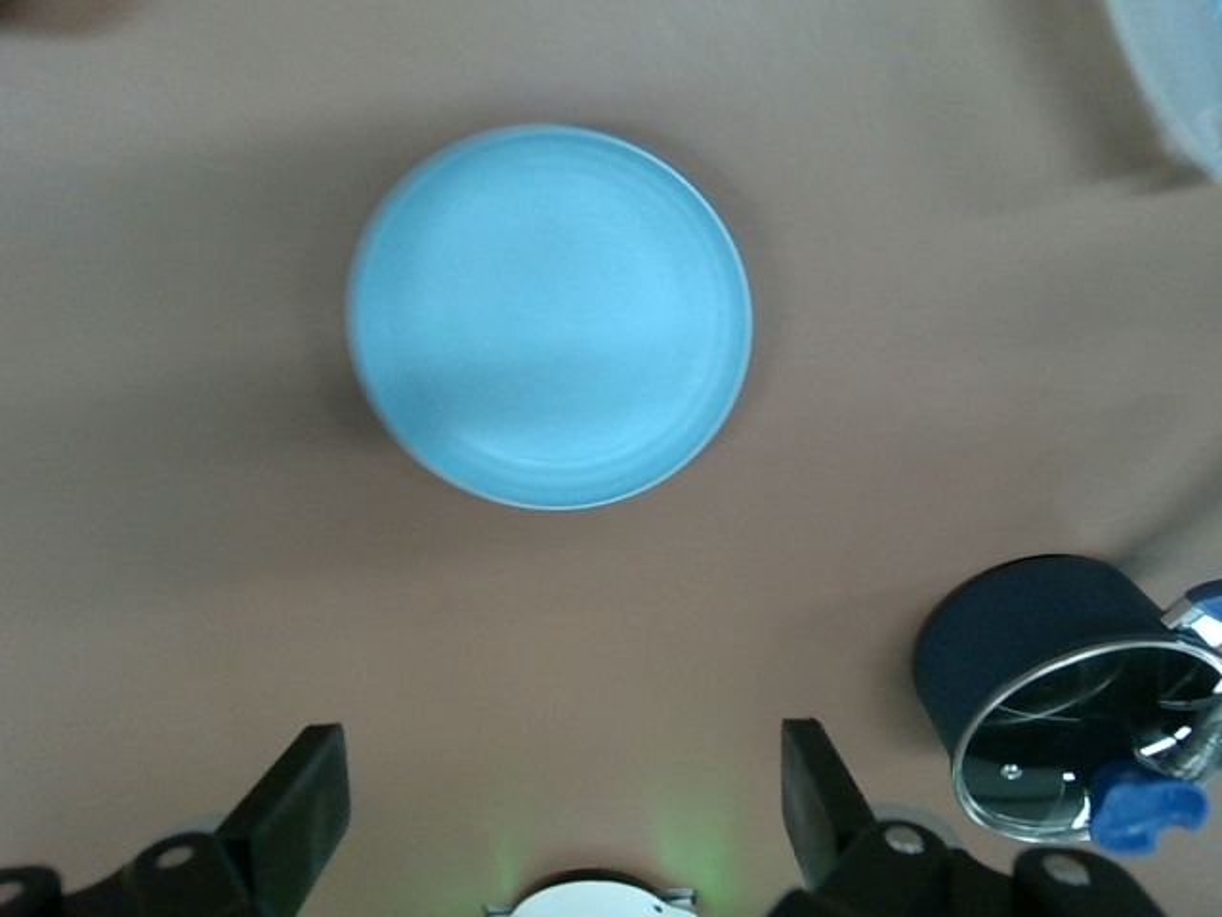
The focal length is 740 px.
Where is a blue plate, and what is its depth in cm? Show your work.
Location: (548, 300)
Endpoints: (348, 317), (749, 317)
Size in the image = 749 − 348 = 401 px
Actual size ≈ 21.0 cm
Depth = focal length × actual size ÷ size in the image = 740 × 21.0 ÷ 401 = 38.8 cm
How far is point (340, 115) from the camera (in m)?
0.345
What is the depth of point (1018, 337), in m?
0.406
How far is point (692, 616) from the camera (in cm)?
49.0
